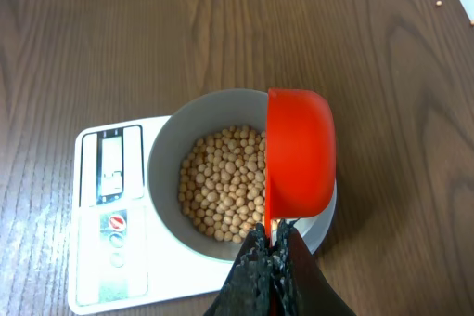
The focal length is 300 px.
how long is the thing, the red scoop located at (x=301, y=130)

approx. 5.7 cm

